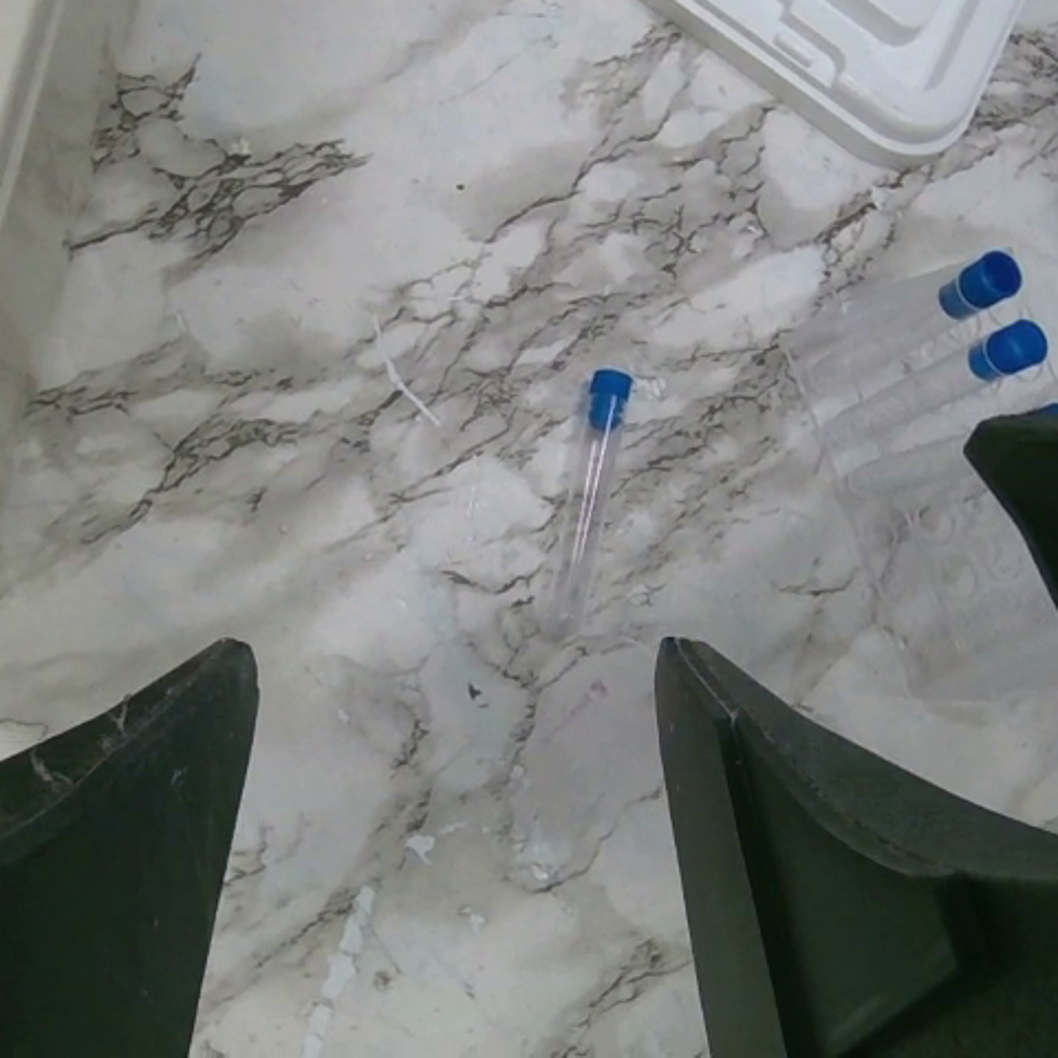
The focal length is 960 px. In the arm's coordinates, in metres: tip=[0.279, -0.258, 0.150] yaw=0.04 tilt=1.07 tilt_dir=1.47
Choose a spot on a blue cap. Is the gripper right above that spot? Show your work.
Blue cap: pixel (988, 281)
Going straight down, the gripper lands at: (358, 688)
Offset right in the picture ≈ 0.148 m
Offset up in the picture ≈ 0.102 m
Picture right, in the arm's axes = (cos(yaw), sin(yaw)) = (cos(0.04), sin(0.04)) = (0.999, 0.040)
Picture up, in the arm's axes = (-sin(yaw), cos(yaw)) = (-0.040, 0.999)
Move = offset right × picture right + offset up × picture up = 0.148 × (0.999, 0.040) + 0.102 × (-0.040, 0.999) = (0.144, 0.108) m
Target = tip + move = (0.279, -0.258) + (0.144, 0.108) = (0.423, -0.150) m
Distance to move = √(0.144² + 0.108²) = 0.180 m
Lined up (within 0.02 m)? 0.180 ≥ 0.02, so no
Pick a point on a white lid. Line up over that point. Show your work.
White lid: pixel (871, 65)
Going straight down, the gripper lands at: (358, 688)
Offset right in the picture ≈ 0.172 m
Offset up in the picture ≈ 0.219 m
Picture right, in the arm's axes = (cos(yaw), sin(yaw)) = (cos(0.04), sin(0.04)) = (0.999, 0.040)
Picture up, in the arm's axes = (-sin(yaw), cos(yaw)) = (-0.040, 0.999)
Move = offset right × picture right + offset up × picture up = 0.172 × (0.999, 0.040) + 0.219 × (-0.040, 0.999) = (0.163, 0.226) m
Target = tip + move = (0.279, -0.258) + (0.163, 0.226) = (0.442, -0.032) m
Distance to move = √(0.163² + 0.226²) = 0.279 m
Lined up before moving (within 0.02 m)? 0.279 ≥ 0.02, so no
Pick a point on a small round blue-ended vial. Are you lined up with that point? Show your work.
Small round blue-ended vial: pixel (611, 384)
Going straight down, the gripper lands at: (358, 688)
Offset right in the picture ≈ 0.074 m
Offset up in the picture ≈ 0.094 m
Picture right, in the arm's axes = (cos(yaw), sin(yaw)) = (cos(0.04), sin(0.04)) = (0.999, 0.040)
Picture up, in the arm's axes = (-sin(yaw), cos(yaw)) = (-0.040, 0.999)
Move = offset right × picture right + offset up × picture up = 0.074 × (0.999, 0.040) + 0.094 × (-0.040, 0.999) = (0.070, 0.097) m
Target = tip + move = (0.279, -0.258) + (0.070, 0.097) = (0.349, -0.161) m
Distance to move = √(0.070² + 0.097²) = 0.120 m
Lined up (within 0.02 m)? 0.120 ≥ 0.02, so no
